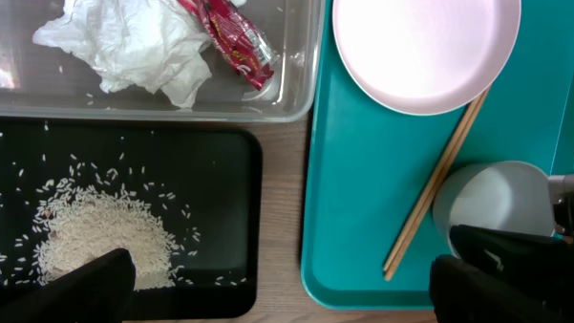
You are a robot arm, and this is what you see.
approach-axis distance from the jaw tips to the black tray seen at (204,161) (m): 0.207
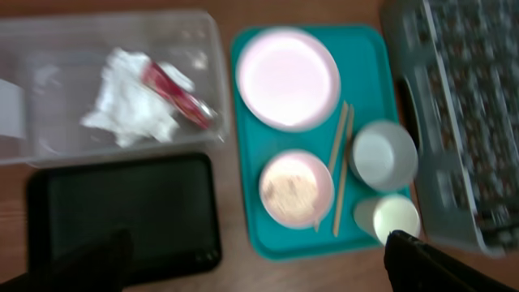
approach-axis distance from the jaw tips to the white napkin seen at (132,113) (m): 0.306
